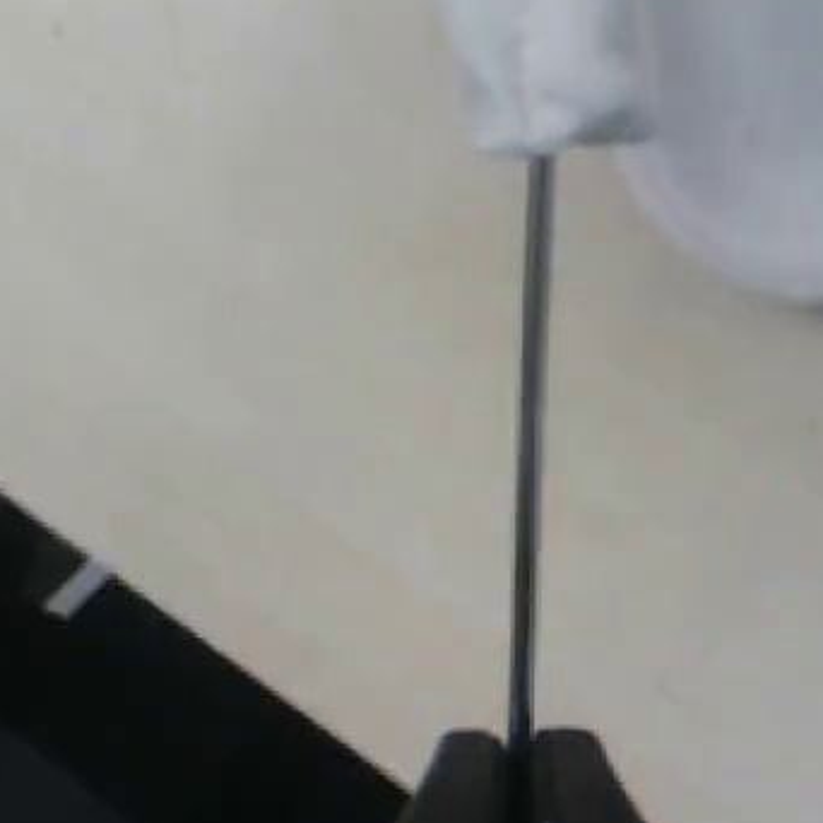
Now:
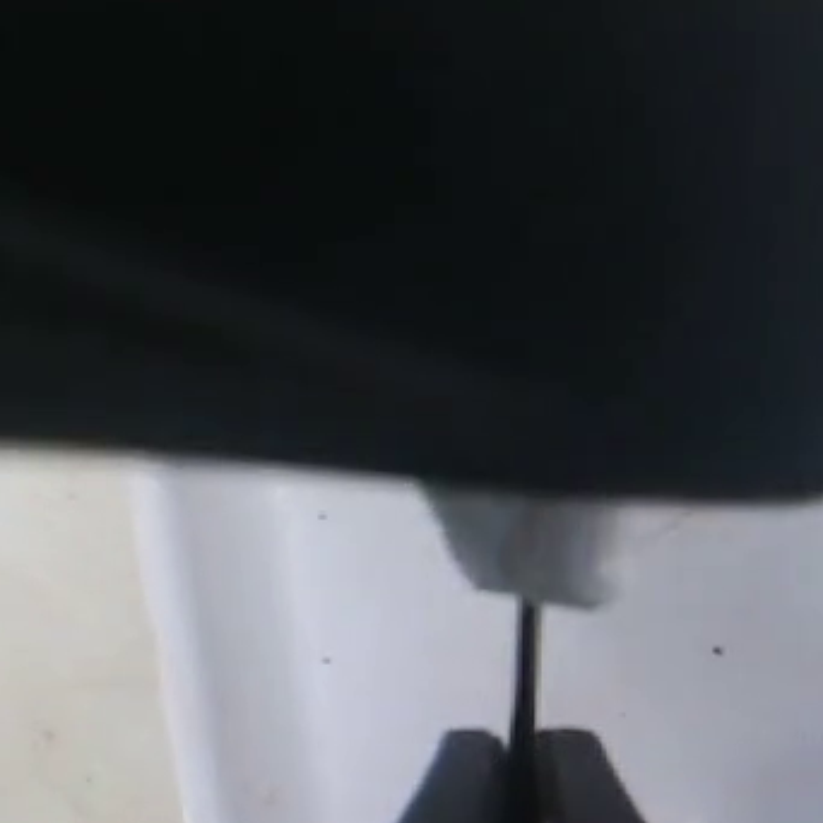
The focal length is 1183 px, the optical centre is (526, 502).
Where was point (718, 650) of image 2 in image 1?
out of view
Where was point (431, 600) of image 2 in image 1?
out of view
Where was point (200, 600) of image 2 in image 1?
out of view
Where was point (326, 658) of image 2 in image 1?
out of view
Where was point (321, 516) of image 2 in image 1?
out of view
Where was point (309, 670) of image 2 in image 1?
out of view
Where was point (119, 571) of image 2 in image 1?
out of view
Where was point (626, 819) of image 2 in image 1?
on the gripper
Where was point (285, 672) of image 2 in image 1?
out of view
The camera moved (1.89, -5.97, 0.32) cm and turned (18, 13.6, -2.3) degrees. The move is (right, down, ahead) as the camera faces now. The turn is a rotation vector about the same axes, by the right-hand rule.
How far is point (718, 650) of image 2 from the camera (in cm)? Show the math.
In image 1: out of view, so can't triangulate
Estimated depth: about 17.8 cm
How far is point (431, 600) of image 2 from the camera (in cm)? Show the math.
In image 1: out of view, so can't triangulate
Estimated depth: about 18.4 cm
